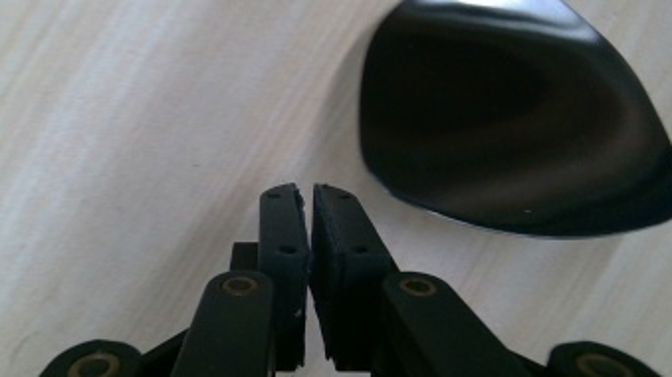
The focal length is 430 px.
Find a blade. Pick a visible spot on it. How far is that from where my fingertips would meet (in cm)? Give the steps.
Where the fingertips would meet: at (314, 230), depth ≈ 11.2 cm
Blade: at (510, 112), depth ≈ 11.6 cm
Ahead = object depth − fingertip depth = 11.6 − 11.2 = 0.4 cm
Right of the fingertips ≈ 5.4 cm
Down from the fingertips ≈ -3.2 cm
Total distance = √(ahead² + right² + down²) = √(0.4² + 5.4² + (-3.2)²) = 6.3 cm
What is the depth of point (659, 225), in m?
0.133
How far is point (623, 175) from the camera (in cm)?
12.9
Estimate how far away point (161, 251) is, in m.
0.127
